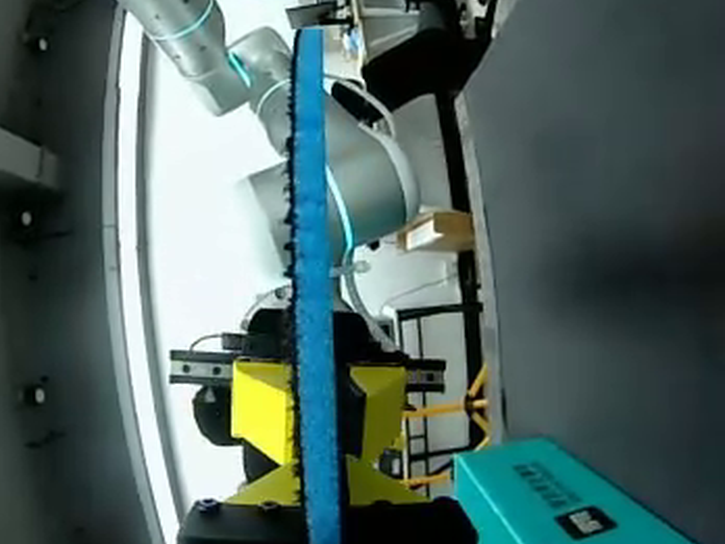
### How much further from the camera does pixel (1, 357) appear to be than pixel (655, 524)? A rough figure will do. Use a full sentence.
Pixel (1, 357) is more remote from the camera than pixel (655, 524) by 6 ft.

### Tell me which of pixel (659, 82) and pixel (169, 524) sits nearer to the lens. Use a full sentence.
For pixel (659, 82) versus pixel (169, 524), closer to the camera is pixel (659, 82).

### Report the depth value at pixel (205, 228). A rough figure will do. Use a full sentence.
Looking through the camera, pixel (205, 228) is about 10 ft away.

### What distance is pixel (223, 463) from the camera at? A rough figure will do. Use a full sentence.
The range from the camera to pixel (223, 463) is 10 ft.

### Tell me the distance from the viewpoint to pixel (315, 19). A rough figure will do. Use a full sentence.
The distance from the camera to pixel (315, 19) is 10 ft.

### Work out how far pixel (655, 524) is from pixel (1, 357). A rough figure will do. Use a full sentence.
The 3D distance between pixel (655, 524) and pixel (1, 357) comes to 11 ft.

